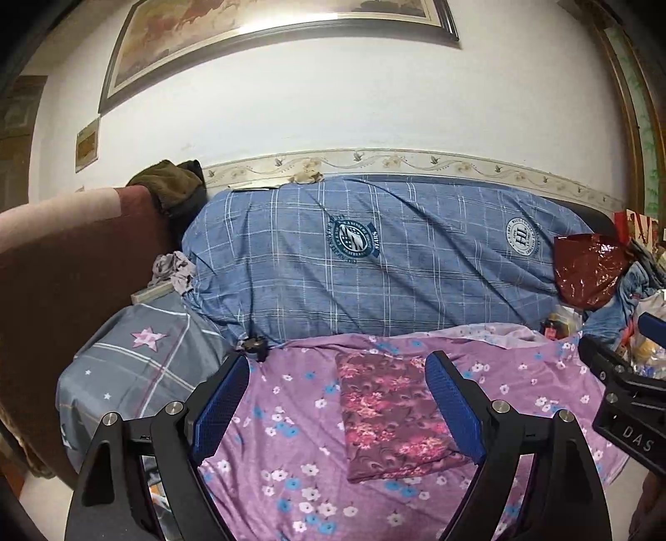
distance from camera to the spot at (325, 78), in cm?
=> Approximately 74.4 cm.
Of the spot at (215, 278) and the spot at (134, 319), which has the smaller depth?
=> I'd say the spot at (134, 319).
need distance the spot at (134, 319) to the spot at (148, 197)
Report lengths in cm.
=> roughly 37.3 cm
